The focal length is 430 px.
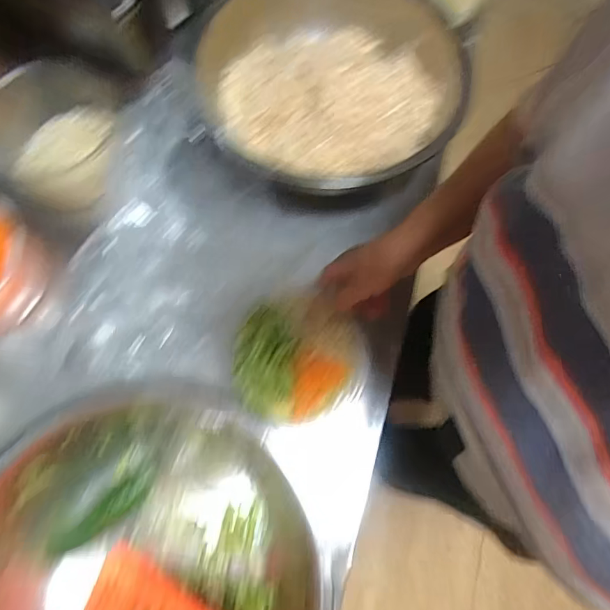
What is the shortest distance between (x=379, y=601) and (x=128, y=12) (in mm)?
1671

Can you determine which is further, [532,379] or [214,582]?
[214,582]

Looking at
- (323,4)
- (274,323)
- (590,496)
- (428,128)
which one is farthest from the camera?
(323,4)

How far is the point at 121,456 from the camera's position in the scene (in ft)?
1.59

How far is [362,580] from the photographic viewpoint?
1.46m

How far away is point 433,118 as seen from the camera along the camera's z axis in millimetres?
598

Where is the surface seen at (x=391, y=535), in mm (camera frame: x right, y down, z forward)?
(284, 752, 1484)

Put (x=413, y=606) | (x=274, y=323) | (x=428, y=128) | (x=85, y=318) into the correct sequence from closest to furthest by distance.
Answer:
(x=274, y=323)
(x=85, y=318)
(x=428, y=128)
(x=413, y=606)

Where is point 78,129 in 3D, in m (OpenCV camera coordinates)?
(-0.330, -0.257, 0.596)

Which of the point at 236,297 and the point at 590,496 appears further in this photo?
the point at 236,297

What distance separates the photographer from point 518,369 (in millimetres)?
280

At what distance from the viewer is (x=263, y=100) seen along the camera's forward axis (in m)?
0.59

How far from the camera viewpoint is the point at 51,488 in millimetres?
453

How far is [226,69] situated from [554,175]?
0.54 meters

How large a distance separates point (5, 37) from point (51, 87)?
111 millimetres

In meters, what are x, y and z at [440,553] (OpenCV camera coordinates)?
(0.441, 0.799, 1.473)

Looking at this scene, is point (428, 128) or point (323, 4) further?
point (323, 4)

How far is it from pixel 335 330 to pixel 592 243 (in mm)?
305

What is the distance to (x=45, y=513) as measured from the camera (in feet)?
1.49

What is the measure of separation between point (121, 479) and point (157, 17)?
2.093ft

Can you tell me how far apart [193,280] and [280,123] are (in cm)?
25.6

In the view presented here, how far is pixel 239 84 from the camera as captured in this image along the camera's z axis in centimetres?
60.2

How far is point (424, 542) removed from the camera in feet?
4.84
